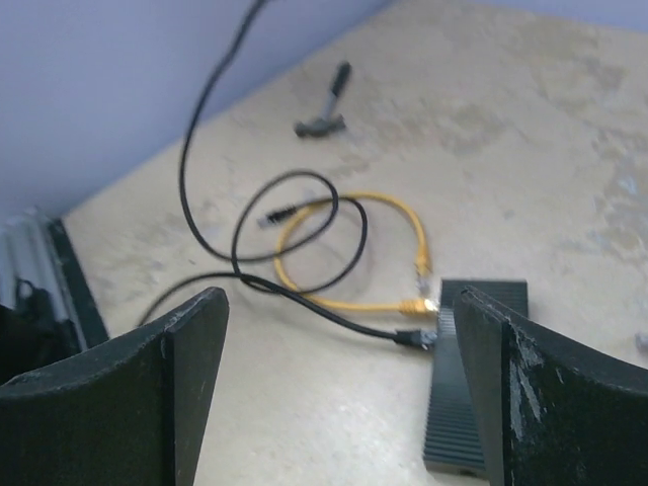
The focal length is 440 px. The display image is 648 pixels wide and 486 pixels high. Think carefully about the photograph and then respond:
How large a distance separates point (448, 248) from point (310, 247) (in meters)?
0.141

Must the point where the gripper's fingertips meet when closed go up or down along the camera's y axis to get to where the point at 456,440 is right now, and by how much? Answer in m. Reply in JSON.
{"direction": "down", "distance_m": 0.099}

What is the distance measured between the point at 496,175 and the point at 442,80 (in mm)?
204

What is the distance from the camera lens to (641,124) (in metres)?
0.428

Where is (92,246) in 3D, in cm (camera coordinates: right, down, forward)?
(-29.9, 0.5, 58.1)

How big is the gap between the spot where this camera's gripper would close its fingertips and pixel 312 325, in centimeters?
25.3

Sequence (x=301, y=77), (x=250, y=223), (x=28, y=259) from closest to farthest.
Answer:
(x=250, y=223) < (x=28, y=259) < (x=301, y=77)

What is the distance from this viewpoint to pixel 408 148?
51.2 centimetres

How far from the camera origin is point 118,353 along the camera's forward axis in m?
0.091

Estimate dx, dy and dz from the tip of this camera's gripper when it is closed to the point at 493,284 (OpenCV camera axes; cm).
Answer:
(12.6, 0.4, 18.6)

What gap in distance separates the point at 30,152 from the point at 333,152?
425 millimetres

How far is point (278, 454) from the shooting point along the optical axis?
0.332 m

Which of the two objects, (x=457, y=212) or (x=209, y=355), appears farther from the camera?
(x=457, y=212)

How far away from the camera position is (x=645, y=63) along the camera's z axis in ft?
1.589

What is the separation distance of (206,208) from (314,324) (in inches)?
9.58

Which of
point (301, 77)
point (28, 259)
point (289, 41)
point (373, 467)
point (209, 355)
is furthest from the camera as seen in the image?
point (289, 41)

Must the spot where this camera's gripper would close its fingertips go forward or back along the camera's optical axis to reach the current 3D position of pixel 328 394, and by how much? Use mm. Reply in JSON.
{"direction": "forward", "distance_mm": 202}

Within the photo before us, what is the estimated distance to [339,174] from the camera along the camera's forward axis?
1.707 feet

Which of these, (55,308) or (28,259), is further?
(28,259)

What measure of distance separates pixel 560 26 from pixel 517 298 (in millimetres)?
461

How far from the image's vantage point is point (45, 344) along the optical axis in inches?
17.94

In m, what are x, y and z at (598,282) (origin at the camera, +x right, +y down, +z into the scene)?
(0.219, 0.032, 0.337)

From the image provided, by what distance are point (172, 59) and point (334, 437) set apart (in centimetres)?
58.6

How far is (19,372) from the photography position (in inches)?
16.91

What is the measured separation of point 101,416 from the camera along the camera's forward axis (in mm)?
73

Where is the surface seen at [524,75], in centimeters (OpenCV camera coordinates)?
(25.0, -20.9, 53.5)

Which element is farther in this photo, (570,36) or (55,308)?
(570,36)
